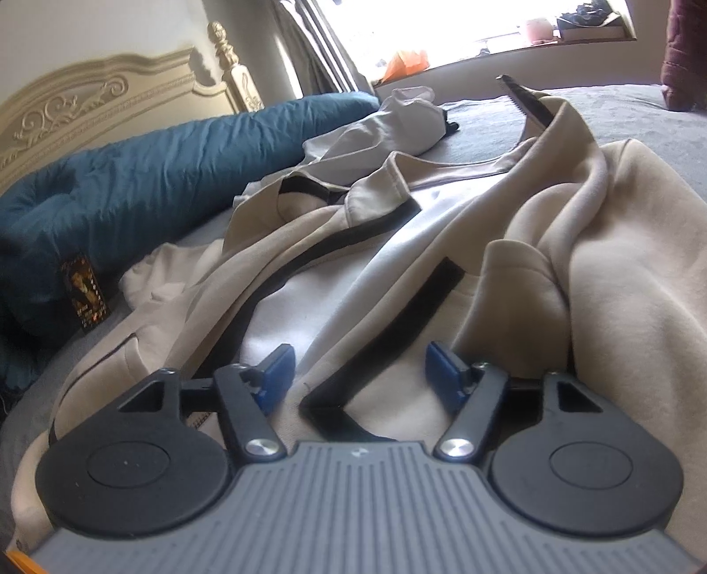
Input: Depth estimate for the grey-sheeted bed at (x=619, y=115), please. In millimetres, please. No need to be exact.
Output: 314 mm, roughly.
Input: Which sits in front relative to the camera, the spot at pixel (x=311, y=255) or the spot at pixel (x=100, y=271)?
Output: The spot at pixel (x=311, y=255) is closer to the camera.
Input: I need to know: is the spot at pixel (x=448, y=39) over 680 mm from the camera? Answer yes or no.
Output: Yes
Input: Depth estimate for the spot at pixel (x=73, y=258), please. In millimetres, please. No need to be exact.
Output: 495 mm, roughly.
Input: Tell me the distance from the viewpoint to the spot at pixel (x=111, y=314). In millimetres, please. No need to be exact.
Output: It's about 475 mm away.
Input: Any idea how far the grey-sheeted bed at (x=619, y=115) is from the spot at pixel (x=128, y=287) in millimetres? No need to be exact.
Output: About 846 mm apart.
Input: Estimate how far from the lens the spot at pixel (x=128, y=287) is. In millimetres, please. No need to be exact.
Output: Roughly 494 mm from the viewpoint.
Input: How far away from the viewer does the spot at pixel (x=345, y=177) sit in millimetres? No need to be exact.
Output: Around 469 mm.
